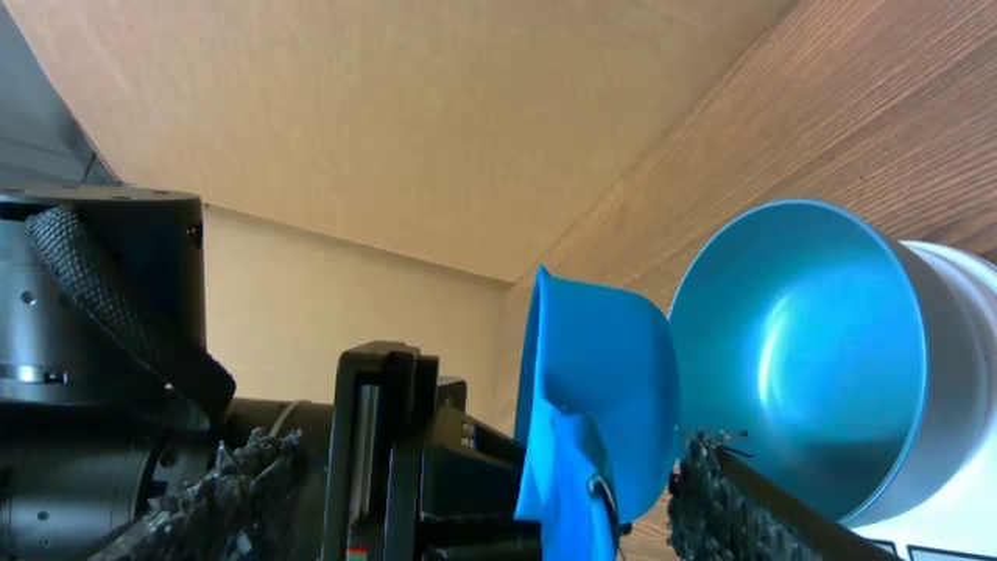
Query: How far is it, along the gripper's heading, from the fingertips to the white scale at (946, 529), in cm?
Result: 9.3cm.
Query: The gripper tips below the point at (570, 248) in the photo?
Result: Yes.
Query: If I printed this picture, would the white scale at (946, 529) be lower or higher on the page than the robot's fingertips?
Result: Lower.
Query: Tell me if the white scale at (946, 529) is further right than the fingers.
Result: Yes.
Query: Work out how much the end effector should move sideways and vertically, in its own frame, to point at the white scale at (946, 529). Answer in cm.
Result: Right: 20.8cm and down: 13.1cm.
